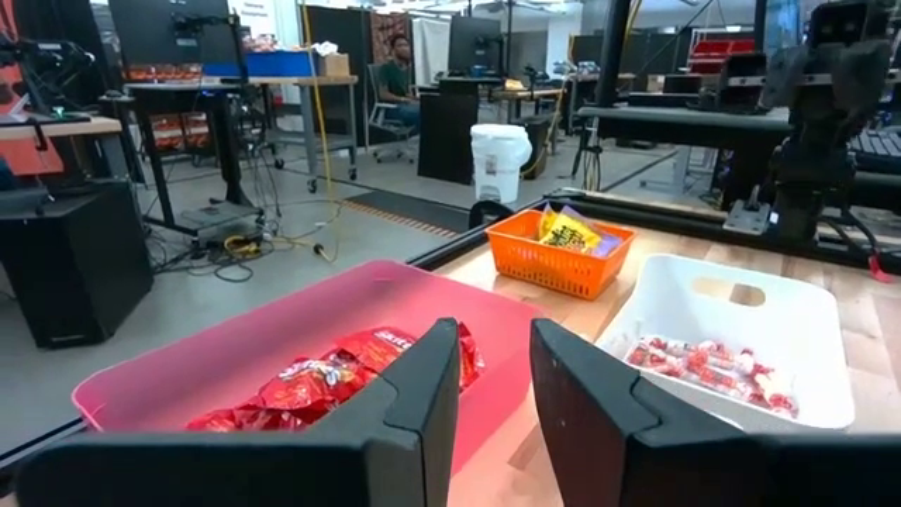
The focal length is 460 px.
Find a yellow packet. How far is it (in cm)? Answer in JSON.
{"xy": [570, 234], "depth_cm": 52.3}
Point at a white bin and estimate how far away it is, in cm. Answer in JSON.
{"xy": [501, 147], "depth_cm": 377.3}
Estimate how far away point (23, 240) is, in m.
1.75
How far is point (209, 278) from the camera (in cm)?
255.2
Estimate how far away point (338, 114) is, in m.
4.51
